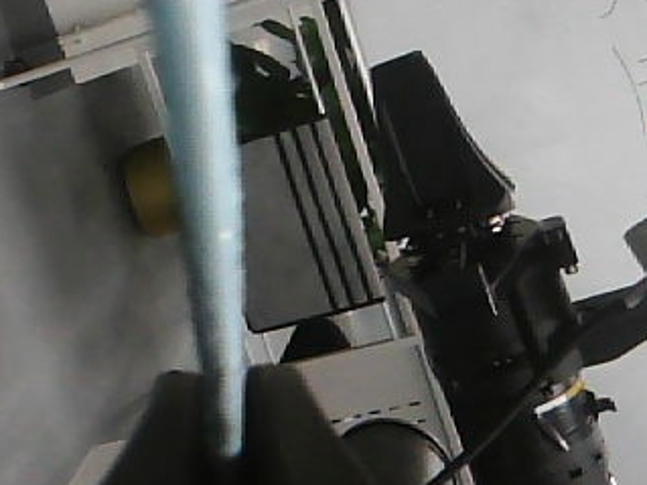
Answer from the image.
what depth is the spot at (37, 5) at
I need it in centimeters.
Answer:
234.8 cm
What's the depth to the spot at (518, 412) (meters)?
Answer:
0.415 m
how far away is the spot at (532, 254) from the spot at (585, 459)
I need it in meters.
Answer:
0.088 m
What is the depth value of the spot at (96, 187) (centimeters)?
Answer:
239.8 cm
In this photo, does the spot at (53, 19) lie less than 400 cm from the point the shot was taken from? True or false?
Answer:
True
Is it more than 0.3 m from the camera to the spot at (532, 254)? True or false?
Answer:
True
